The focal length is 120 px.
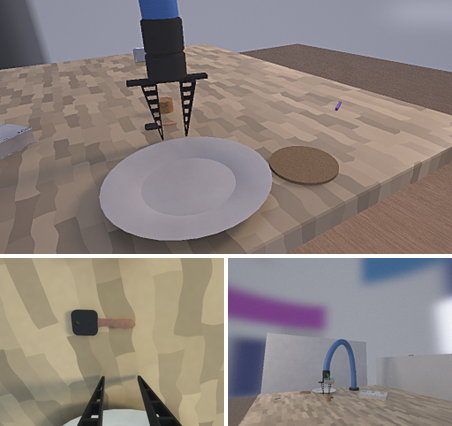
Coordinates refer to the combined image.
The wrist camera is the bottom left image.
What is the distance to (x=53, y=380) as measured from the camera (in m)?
0.126

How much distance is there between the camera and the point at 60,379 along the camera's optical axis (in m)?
0.126

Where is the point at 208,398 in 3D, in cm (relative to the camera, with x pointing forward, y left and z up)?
(13.6, -11.3, -6.6)

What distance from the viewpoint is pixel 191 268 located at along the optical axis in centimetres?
8.7

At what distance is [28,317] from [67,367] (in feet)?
0.190

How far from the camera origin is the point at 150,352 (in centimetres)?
11.4

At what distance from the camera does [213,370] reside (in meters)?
0.122

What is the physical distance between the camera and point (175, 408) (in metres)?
0.142

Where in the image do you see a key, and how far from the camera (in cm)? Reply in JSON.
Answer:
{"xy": [94, 323], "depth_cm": 9.9}

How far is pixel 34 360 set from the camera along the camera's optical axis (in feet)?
0.385

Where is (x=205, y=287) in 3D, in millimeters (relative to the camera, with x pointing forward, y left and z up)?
(92, -75, 43)

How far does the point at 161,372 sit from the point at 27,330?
0.137 meters

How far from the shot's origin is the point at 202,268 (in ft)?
0.287
